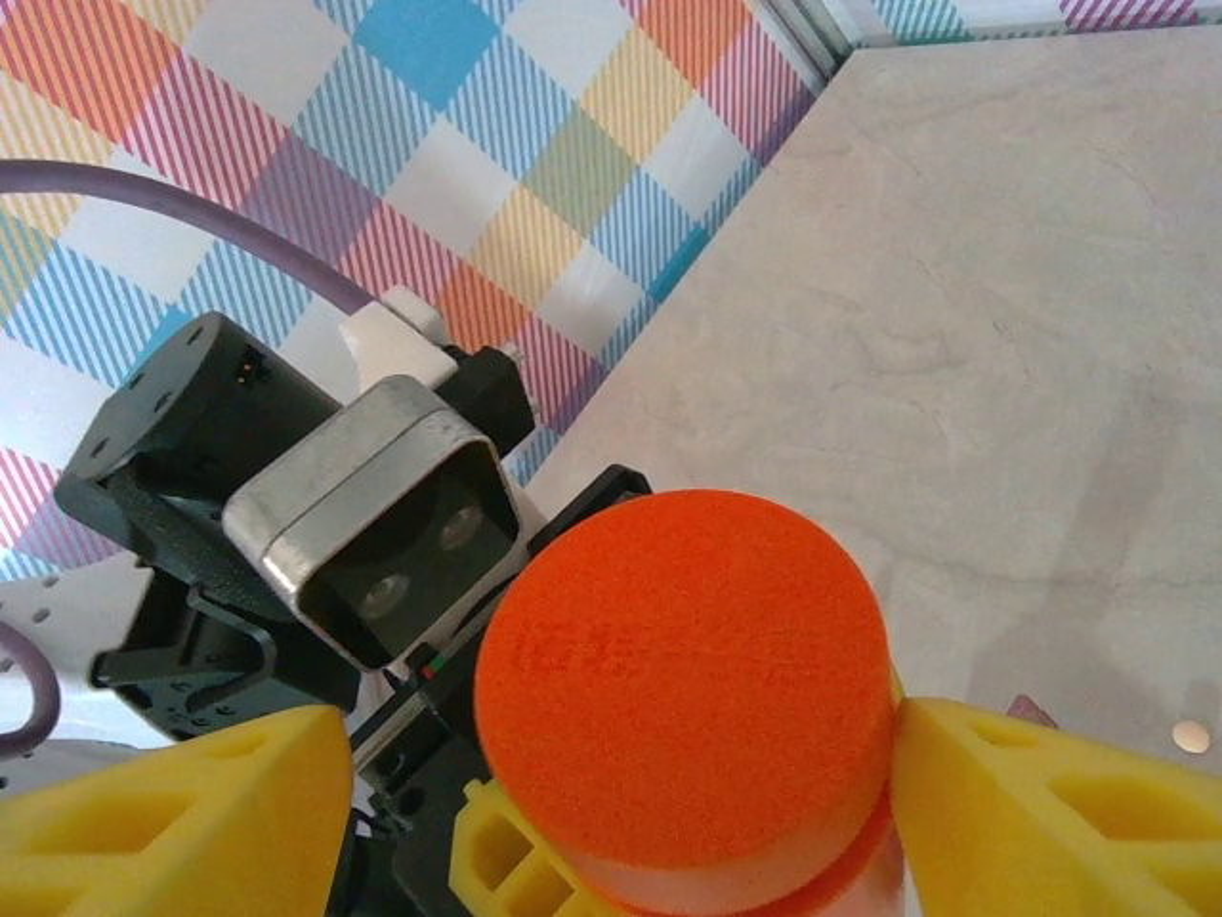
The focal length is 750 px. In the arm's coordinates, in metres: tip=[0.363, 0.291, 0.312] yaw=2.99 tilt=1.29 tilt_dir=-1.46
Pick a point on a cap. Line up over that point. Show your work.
Cap: at (684, 679)
Where the gripper would land: (614, 744)
Error right in the image ≈ 0.015 m
Error up in the image ≈ 0.002 m
Image right, in the arm's axes = (cos(yaw), sin(yaw)) = (cos(2.99), sin(2.99)) = (-0.989, 0.151)
Image up, in the arm's axes = (-sin(yaw), cos(yaw)) = (-0.151, -0.989)
Move = error right × image right + error up × image up = 0.015 × (-0.989, 0.151) + 0.002 × (-0.151, -0.989) = (-0.015, 0.000) m
Target = tip + move = (0.363, 0.291) + (-0.015, 0.000) = (0.348, 0.291) m
Length of the move = √((-0.015)² + 0.000²) = 0.015 m
Lined up before moving (within 0.02 m)? 0.015 < 0.02, so yes
